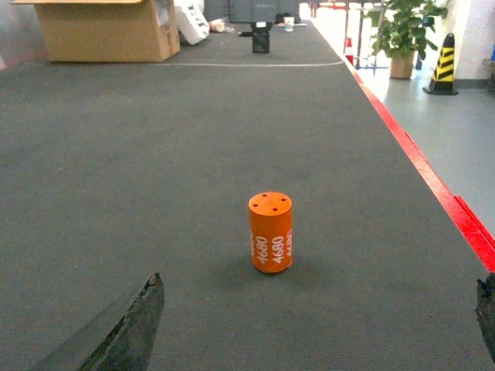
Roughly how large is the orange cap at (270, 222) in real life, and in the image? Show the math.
Real size ~ 8.7 cm
Opposite edges: (270, 192), (270, 273)
Size in pixels = 273 - 192 = 81 px
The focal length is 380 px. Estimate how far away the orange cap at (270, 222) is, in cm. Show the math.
Depth = focal length * real size / size in pixels = 380 * 8.7 / 81 = 40.8 cm
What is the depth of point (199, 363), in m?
0.308
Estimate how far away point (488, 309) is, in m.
0.094
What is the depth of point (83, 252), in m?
0.437
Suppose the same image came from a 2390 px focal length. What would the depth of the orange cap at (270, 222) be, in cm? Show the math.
Depth = focal length * real size / size in pixels = 2390 * 8.7 / 81 = 256.7 cm
